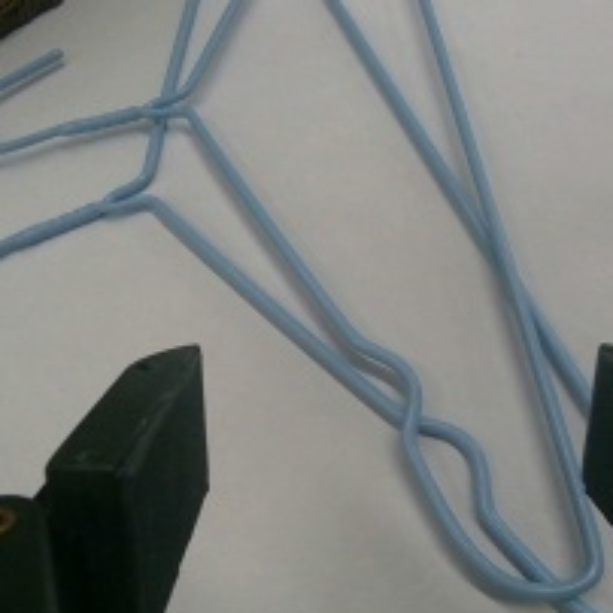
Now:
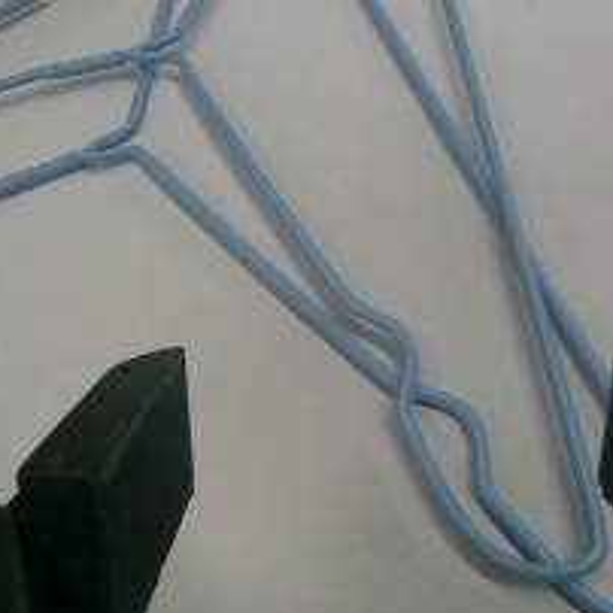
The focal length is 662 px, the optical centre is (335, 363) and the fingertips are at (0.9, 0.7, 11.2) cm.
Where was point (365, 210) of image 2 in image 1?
[367, 252]
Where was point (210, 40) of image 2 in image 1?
[218, 94]
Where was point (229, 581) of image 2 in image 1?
[244, 605]
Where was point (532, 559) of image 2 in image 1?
[533, 579]
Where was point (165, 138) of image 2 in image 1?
[178, 187]
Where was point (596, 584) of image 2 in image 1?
[594, 601]
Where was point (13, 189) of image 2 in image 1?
[36, 239]
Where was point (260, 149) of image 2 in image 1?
[267, 196]
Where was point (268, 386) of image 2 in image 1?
[280, 420]
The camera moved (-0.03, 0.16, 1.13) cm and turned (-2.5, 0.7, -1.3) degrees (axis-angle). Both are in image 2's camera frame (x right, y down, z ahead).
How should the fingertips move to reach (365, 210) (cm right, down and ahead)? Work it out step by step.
In image 1: (367, 252)
Lens distortion: small
With the camera's turn undone = (367, 252) rotated by (2.5, -0.7, 1.3) degrees = (362, 223)
Disparity in y = 223 - 210 = 13 px
Pixels from centre = 223 - 363 = -140 px
Depth = (focal length * move down - pixels from centre * move ahead) / disparity = (662 * 0.16 - (-140) * 1.13) / 13 = (105.92 - (-158.2)) / 13 = 264.12 / 13 = 20.3 cm
Right of the camera = (x - centre x) * depth / focal length = (365 - 335) * 20.3 / 662 = 0.9 cm
Down from the camera = (y - centre y) * depth / focal length = (210 - 363) * 20.3 / 662 = -4.7 cm
From the fingertips = (right, down, depth) - fingertips = (0.9, -4.7, 20.3) - (0.9, 0.7, 11.2) = (0.0, -5.4, 9.1) cm
Between the fingers? no
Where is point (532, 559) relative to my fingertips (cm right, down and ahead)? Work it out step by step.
In image 1: (533, 579)
Lens distortion: small
With the camera's turn undone = (533, 579) rotated by (2.5, -0.7, 1.3) degrees = (517, 551)
Disparity in x = 517 - 532 = -15 px
Pixels from centre = 517 - 335 = 182 px
Depth = (focal length * move right - pixels from centre * move ahead) / disparity = (662 * (-0.03) - 182 * 1.13) / (-15) = (-19.86 - 205.66) / (-15) = -225.52 / (-15) = 15.0 cm
Right of the camera = (x - centre x) * depth / focal length = (532 - 335) * 15.0 / 662 = 4.5 cm
Down from the camera = (y - centre y) * depth / focal length = (559 - 363) * 15.0 / 662 = 4.4 cm
From the fingertips = (right, down, depth) - fingertips = (4.5, 4.4, 15.0) - (0.9, 0.7, 11.2) = (3.6, 3.7, 3.8) cm
Between the fingers? no
